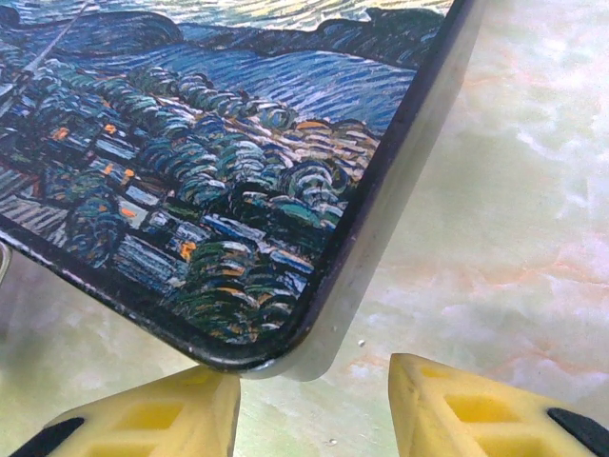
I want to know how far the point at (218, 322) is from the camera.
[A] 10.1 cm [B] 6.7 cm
B
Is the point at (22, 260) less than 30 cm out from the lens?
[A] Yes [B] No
A
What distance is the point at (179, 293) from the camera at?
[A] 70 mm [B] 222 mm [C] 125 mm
A
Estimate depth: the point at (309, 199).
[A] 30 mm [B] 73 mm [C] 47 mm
B
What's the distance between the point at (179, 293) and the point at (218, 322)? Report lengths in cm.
1.0 cm
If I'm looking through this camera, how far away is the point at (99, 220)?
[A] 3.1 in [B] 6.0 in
A
